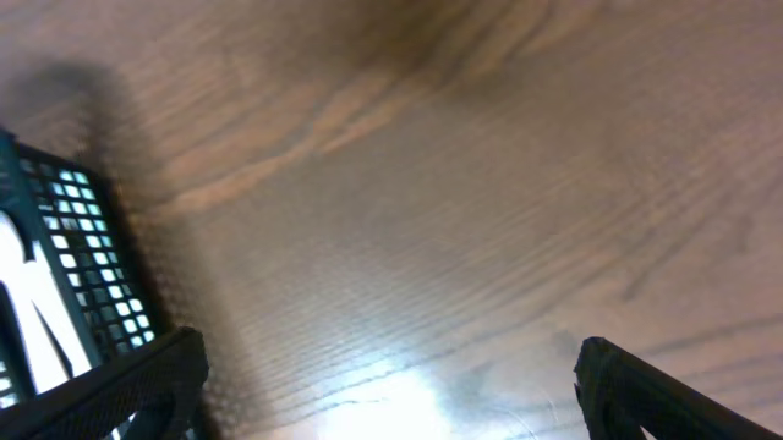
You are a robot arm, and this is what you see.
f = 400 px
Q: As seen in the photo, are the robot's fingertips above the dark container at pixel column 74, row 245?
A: no
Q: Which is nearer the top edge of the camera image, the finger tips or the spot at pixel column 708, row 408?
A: the finger tips
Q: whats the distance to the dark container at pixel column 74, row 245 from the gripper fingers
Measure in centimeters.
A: 24.2 centimeters
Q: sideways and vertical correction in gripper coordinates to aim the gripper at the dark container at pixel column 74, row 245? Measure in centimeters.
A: 19.3 centimeters to the left and 4.4 centimeters down
